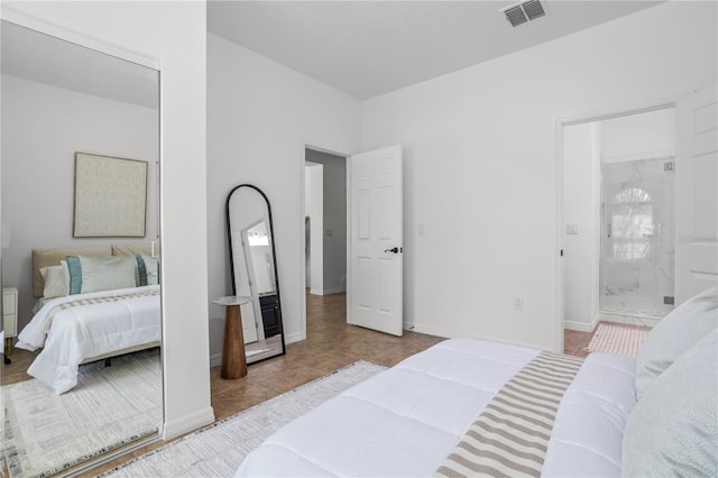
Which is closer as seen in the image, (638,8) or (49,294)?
(49,294)

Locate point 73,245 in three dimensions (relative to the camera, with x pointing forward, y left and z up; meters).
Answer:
(1.77, 1.39, -0.03)

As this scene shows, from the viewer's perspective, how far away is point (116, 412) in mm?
1905

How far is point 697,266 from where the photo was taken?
2445 mm

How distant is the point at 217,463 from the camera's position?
5.84 ft

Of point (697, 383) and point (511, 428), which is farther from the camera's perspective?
point (511, 428)

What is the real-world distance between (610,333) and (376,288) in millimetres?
2665

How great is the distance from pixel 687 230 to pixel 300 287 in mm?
3244

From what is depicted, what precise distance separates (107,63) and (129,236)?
0.88 meters

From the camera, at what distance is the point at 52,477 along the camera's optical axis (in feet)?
5.41

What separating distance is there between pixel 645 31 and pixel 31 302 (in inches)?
170

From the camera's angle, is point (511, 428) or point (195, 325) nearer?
point (511, 428)

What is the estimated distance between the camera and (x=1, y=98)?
5.07 feet

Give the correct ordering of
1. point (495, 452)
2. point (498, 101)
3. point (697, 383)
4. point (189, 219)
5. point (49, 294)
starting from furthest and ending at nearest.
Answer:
1. point (498, 101)
2. point (189, 219)
3. point (49, 294)
4. point (495, 452)
5. point (697, 383)

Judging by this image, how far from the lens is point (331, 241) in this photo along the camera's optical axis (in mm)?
7180

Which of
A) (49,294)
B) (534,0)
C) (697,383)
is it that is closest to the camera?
(697,383)

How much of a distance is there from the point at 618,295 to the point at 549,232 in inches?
94.0

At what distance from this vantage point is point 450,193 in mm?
3957

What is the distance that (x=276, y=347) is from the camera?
3418 mm

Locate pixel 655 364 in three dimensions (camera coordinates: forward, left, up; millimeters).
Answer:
(1069, -870, -367)

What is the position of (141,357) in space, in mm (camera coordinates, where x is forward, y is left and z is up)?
(1993, 1186, -647)

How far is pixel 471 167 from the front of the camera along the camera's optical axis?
3793 mm

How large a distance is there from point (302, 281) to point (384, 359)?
1.21 meters
